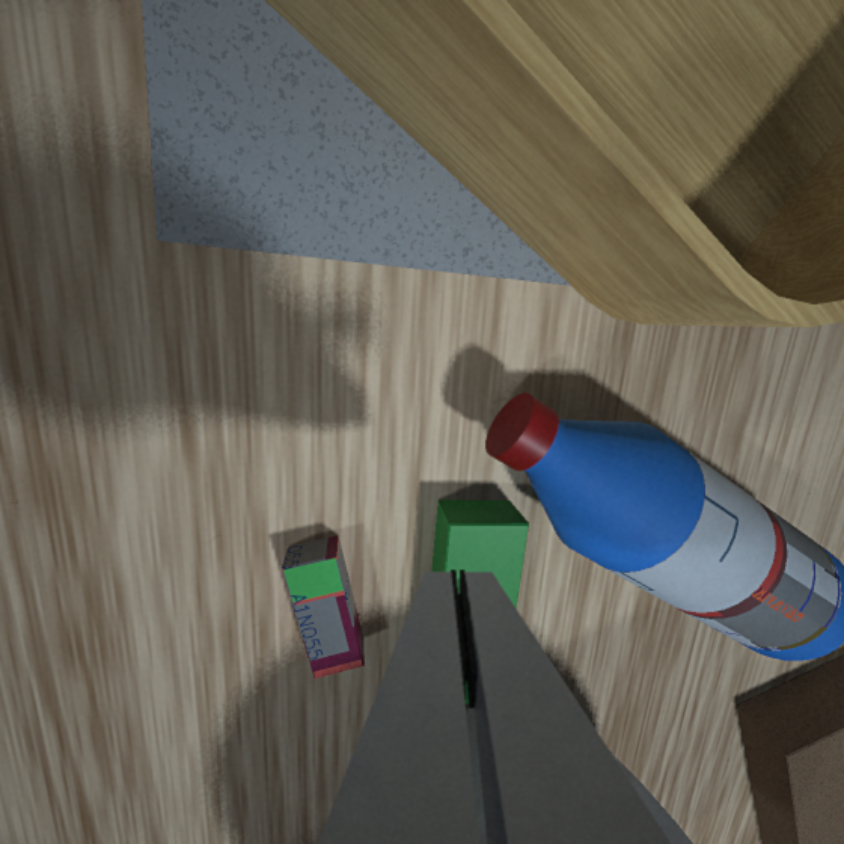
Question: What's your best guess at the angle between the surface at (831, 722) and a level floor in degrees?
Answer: 90 degrees

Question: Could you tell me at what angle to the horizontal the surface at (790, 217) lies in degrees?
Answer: 90 degrees

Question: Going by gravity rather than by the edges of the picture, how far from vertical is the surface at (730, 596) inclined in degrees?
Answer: 70 degrees

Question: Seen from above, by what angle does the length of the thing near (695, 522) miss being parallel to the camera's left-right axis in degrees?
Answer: 33 degrees

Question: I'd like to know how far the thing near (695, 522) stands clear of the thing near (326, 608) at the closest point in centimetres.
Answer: 8.3 cm

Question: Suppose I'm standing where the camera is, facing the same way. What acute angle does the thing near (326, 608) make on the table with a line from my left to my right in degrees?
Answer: 81 degrees

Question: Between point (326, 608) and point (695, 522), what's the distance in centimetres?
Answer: 16.0 cm

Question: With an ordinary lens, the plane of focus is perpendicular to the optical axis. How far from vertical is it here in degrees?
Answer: 73 degrees

